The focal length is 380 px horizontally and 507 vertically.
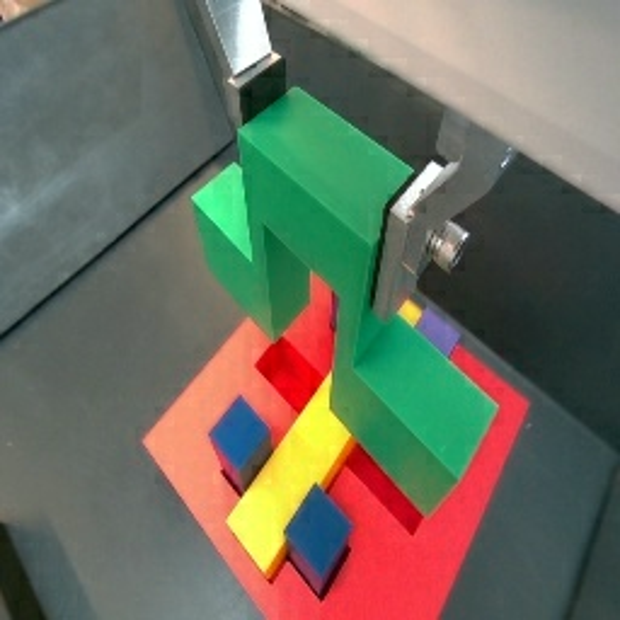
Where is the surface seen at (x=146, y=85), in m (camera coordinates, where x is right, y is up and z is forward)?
(-0.206, 0.222, 0.495)

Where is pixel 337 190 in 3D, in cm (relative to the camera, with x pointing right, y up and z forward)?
(1.2, 3.1, 12.9)

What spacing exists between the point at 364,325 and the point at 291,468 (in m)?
0.149

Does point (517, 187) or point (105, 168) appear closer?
point (517, 187)

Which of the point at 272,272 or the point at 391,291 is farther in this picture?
the point at 272,272

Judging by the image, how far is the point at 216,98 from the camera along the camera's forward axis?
1.780 ft

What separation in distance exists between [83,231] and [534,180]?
473mm

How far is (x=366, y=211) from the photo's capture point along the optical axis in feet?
0.409

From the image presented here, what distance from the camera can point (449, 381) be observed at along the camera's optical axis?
6.34 inches

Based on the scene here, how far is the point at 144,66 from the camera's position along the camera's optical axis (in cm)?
49.3

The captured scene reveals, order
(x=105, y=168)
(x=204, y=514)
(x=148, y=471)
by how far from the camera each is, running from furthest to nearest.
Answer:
(x=105, y=168), (x=148, y=471), (x=204, y=514)

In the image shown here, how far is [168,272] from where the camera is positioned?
0.454m

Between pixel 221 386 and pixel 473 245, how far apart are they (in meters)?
0.250

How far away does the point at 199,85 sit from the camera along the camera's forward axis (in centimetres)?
53.0

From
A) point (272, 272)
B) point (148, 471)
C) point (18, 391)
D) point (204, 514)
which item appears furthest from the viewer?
point (18, 391)

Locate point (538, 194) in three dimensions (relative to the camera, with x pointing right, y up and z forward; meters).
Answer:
(0.180, 0.066, 0.285)

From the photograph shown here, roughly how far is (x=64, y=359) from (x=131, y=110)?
251mm

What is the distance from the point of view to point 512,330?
1.211 ft

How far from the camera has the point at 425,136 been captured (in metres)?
0.334

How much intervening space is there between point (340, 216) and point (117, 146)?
0.451m

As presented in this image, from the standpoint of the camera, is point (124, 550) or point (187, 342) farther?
point (187, 342)

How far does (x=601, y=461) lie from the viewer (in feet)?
1.148

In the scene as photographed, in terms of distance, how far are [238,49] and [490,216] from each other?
263 millimetres
